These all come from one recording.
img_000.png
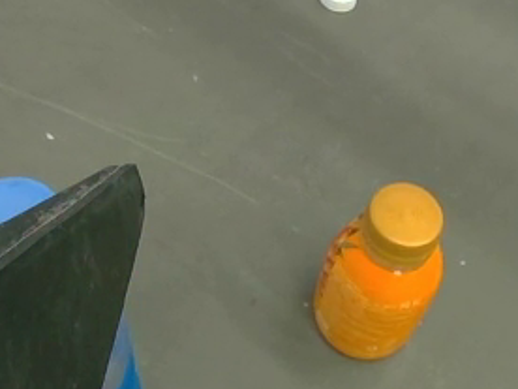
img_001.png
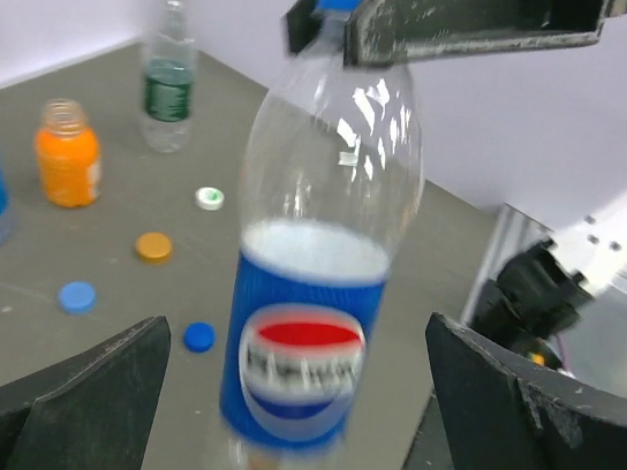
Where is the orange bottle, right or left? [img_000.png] right
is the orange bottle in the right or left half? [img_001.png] left
